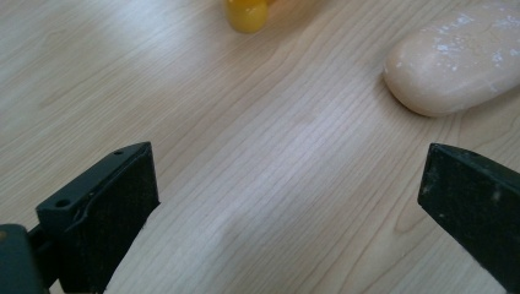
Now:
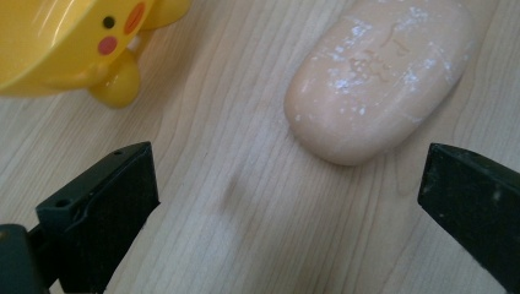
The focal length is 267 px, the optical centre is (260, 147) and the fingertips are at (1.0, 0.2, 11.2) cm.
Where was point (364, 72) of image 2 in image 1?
[462, 45]
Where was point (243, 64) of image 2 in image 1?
[353, 32]
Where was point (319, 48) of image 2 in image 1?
[428, 25]
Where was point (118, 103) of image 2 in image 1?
[246, 28]
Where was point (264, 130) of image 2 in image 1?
[357, 79]
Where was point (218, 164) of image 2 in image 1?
[314, 91]
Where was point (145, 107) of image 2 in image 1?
[265, 38]
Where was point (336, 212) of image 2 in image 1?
[402, 149]
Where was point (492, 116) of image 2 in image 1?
out of view
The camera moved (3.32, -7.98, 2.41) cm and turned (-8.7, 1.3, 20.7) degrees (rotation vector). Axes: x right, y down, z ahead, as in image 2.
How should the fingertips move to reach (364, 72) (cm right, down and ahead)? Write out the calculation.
Same point in image 1: (462, 45)
Lens distortion: small
Without the rotation = (462, 45) rotated by (8.7, -1.3, -20.7) degrees = (411, -73)
Disparity in y = -73 − 72 = -145 px
Pixels from centre = -73 − 147 = -220 px
Depth = (focal length × move down − pixels from centre × move ahead) ÷ disparity = (267 × (-7.98) − (-220) × 2.41) ÷ (-145) = (-2130.66 − (-530.2)) ÷ (-145) = -1600.46 ÷ (-145) = 11.0 cm
Right of the camera = (x − centre x) × depth ÷ focal length = (364 − 260) × 11.0 ÷ 267 = 4.3 cm
Down from the camera = (y − centre y) × depth ÷ focal length = (72 − 147) × 11.0 ÷ 267 = -3.1 cm
From the fingertips = (right, down, depth) − fingertips = (4.3, -3.1, 11.0) − (1.0, 0.2, 11.2) = (3.3, -3.3, -0.2) cm
Is that point where the fingertips would close? no
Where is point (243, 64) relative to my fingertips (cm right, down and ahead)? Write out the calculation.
Same point in image 1: (353, 32)
Lens distortion: small
Without the rotation = (353, 32) rotated by (8.7, -1.3, -20.7) degrees = (296, -46)
Disparity in y = -46 − 64 = -110 px
Pixels from centre = -46 − 147 = -193 px
Depth = (focal length × move down − pixels from centre × move ahead) ÷ disparity = (267 × (-7.98) − (-193) × 2.41) ÷ (-110) = (-2130.66 − (-465.13)) ÷ (-110) = -1665.53 ÷ (-110) = 15.1 cm
Right of the camera = (x − centre x) × depth ÷ focal length = (243 − 260) × 15.1 ÷ 267 = -1.0 cm
Down from the camera = (y − centre y) × depth ÷ focal length = (64 − 147) × 15.1 ÷ 267 = -4.7 cm
From the fingertips = (right, down, depth) − fingertips = (-1.0, -4.7, 15.1) − (1.0, 0.2, 11.2) = (-2.0, -4.9, 3.9) cm
Is that point where the fingertips would close? no
